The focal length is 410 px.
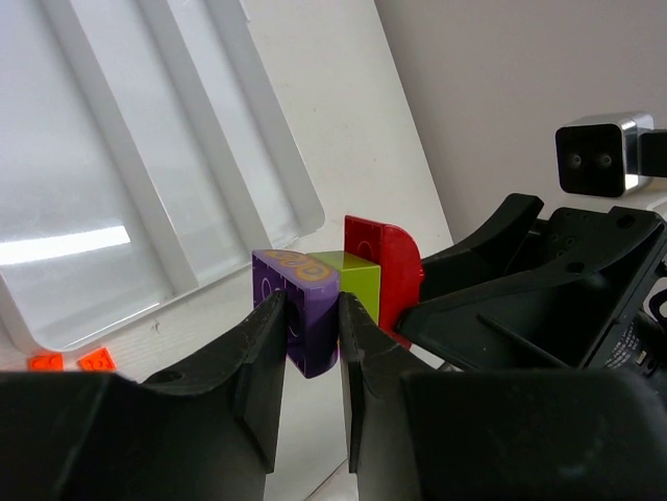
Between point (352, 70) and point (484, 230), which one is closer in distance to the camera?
point (484, 230)

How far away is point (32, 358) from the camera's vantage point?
0.228 metres

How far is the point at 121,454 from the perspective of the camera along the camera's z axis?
3.9cm

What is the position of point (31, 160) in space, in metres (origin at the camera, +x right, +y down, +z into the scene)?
(-0.189, -0.060, 0.251)

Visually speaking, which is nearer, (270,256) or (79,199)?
(270,256)

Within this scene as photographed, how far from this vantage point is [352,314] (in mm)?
118

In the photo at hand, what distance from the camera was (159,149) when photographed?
1.053 ft

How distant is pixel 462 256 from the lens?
21.7cm

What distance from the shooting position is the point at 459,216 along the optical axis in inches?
29.54

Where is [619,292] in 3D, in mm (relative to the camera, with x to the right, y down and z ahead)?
(125, 16, 178)

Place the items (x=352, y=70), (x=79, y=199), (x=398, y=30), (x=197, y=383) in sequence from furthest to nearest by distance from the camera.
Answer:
(x=398, y=30) → (x=352, y=70) → (x=79, y=199) → (x=197, y=383)

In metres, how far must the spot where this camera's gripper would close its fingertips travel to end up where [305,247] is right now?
0.279

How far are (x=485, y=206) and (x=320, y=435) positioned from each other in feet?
1.670

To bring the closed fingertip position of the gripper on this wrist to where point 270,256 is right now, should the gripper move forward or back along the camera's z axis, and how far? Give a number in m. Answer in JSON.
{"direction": "forward", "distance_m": 0.023}

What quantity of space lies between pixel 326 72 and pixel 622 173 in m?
0.419

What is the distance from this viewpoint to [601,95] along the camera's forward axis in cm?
59.0

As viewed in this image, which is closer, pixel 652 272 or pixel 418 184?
pixel 652 272

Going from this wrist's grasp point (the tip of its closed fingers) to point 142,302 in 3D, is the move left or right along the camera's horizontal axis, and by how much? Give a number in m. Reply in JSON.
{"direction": "left", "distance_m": 0.129}

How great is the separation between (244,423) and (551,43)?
2.406 feet

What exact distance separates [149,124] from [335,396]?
0.968ft

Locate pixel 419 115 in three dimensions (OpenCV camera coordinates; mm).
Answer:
(156, -262, 756)

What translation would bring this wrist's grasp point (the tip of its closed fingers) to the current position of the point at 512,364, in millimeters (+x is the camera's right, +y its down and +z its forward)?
(87, 33, 36)

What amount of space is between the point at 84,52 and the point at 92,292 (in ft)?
0.525

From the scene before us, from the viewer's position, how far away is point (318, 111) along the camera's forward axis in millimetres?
505

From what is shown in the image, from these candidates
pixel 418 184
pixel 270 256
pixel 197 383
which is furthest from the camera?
pixel 418 184

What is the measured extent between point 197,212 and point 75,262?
101mm

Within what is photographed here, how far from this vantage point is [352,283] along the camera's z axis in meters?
0.157
